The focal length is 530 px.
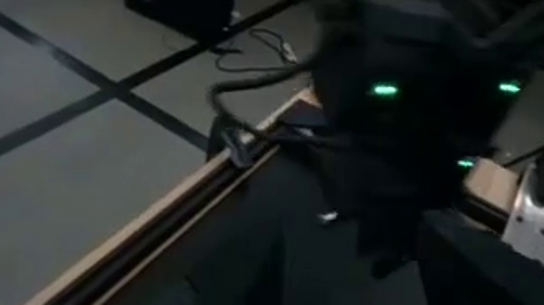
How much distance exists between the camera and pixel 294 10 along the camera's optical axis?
2.893 metres

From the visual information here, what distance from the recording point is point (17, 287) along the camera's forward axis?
1381 mm

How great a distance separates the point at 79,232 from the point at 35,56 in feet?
3.084

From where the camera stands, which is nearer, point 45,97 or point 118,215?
point 118,215

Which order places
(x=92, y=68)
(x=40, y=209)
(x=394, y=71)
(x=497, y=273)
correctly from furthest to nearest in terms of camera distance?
(x=92, y=68) > (x=40, y=209) > (x=394, y=71) > (x=497, y=273)

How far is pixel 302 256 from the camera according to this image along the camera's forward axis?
0.536 metres

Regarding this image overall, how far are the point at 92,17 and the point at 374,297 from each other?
2.278m

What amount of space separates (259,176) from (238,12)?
2.273 metres

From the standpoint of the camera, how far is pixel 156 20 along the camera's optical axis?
8.368 feet

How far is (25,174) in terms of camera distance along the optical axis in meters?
1.675

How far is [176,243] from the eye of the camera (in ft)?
1.708

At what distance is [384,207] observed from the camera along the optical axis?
1.080 ft

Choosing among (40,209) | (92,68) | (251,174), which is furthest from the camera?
(92,68)

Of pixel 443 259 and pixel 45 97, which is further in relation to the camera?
pixel 45 97

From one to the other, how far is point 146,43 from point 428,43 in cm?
223.1

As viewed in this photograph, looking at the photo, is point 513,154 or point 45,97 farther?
point 513,154

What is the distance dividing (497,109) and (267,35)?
7.854 feet

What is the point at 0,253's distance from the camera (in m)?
1.448

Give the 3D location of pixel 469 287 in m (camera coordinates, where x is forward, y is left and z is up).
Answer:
(0.080, -0.030, -0.021)

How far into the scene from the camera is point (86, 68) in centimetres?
215.0

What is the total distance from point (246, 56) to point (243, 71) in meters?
0.134

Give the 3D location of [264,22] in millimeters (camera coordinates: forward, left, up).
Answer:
(2732, 35, 672)

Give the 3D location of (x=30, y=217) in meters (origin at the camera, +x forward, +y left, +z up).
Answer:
(1.552, 0.688, -0.184)
